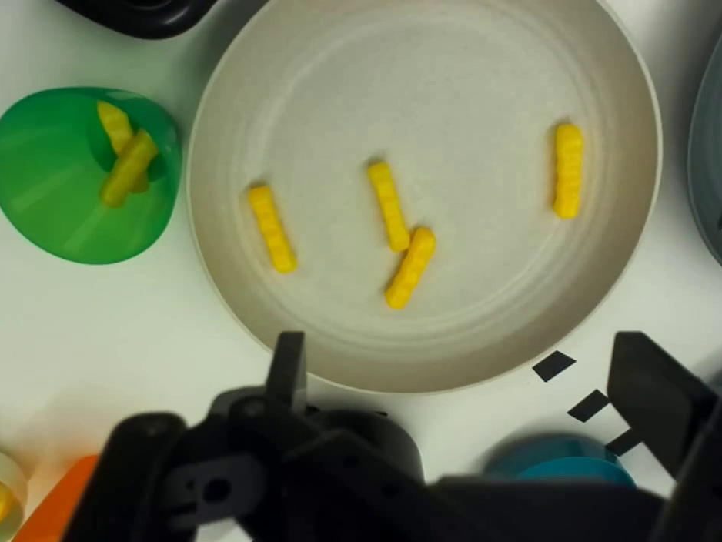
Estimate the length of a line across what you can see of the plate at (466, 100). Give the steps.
True span ≈ 24.6 cm
Edge pixels: (187, 196), (655, 196)
Span in pixels = 655 - 187 = 468 px
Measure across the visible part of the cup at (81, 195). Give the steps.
True span ≈ 8.4 cm
Edge pixels: (76, 262), (90, 87)
Span in pixels = √((90 - 76)² + (262 - 87)²) = 176 px
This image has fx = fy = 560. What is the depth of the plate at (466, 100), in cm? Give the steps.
Distance = focal length · true span / span in pixels = 560 · 24.6 / 468 = 29.4 cm
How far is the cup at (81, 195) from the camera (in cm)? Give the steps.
Distance = focal length · true span / span in pixels = 560 · 8.4 / 176 = 26.7 cm
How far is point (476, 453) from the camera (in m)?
0.430
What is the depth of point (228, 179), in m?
0.311
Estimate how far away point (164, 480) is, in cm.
9.4
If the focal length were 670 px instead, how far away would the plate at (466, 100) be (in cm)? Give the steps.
Distance = focal length · true span / span in pixels = 670 · 24.6 / 468 = 35.2 cm
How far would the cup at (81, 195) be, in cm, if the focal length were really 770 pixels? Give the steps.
Distance = focal length · true span / span in pixels = 770 · 8.4 / 176 = 36.8 cm
